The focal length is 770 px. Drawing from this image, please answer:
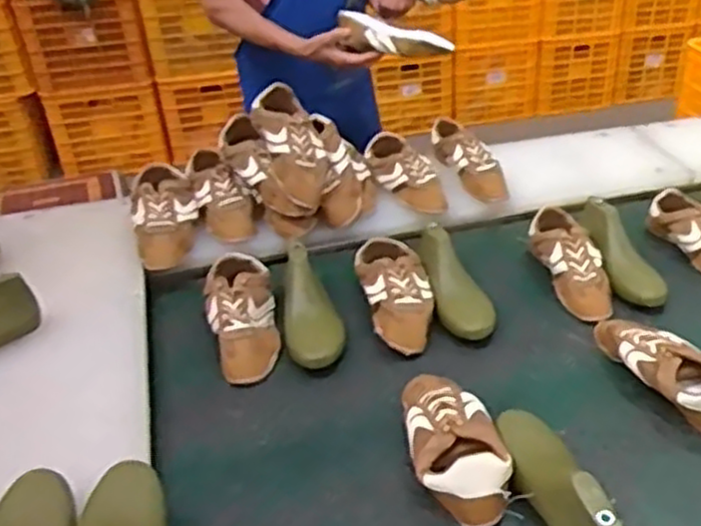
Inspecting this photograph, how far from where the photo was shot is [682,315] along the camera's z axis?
3.706ft

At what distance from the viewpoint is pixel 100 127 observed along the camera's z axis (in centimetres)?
278.5

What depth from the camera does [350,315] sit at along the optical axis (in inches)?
44.82

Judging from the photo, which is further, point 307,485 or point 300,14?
point 300,14

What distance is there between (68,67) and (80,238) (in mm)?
1585

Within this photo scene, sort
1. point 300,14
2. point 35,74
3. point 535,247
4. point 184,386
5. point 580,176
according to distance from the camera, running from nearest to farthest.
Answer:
point 184,386 → point 535,247 → point 580,176 → point 300,14 → point 35,74

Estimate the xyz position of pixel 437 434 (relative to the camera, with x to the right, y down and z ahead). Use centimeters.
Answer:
(10.2, 20.1, 88.5)

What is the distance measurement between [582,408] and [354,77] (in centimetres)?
99.9

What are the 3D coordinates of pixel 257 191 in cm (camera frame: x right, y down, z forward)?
(-14.8, -11.7, 129.5)

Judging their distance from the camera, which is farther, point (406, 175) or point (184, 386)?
point (406, 175)

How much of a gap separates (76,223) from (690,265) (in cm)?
103.3

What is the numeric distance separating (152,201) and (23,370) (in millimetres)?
342

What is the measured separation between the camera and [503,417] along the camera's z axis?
0.916 metres

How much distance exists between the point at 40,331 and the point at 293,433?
385mm

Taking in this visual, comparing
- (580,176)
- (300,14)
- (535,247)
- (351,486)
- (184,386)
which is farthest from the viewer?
(300,14)

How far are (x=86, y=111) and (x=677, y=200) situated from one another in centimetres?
211.1

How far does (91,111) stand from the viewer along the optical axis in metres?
2.769

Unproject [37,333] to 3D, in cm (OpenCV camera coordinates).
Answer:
(-41.6, 9.7, 109.7)

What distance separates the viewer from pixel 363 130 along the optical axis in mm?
1800

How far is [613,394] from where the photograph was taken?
3.215ft

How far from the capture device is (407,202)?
4.426 feet

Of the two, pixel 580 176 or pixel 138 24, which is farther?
pixel 138 24

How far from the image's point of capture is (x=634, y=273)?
1.157 meters
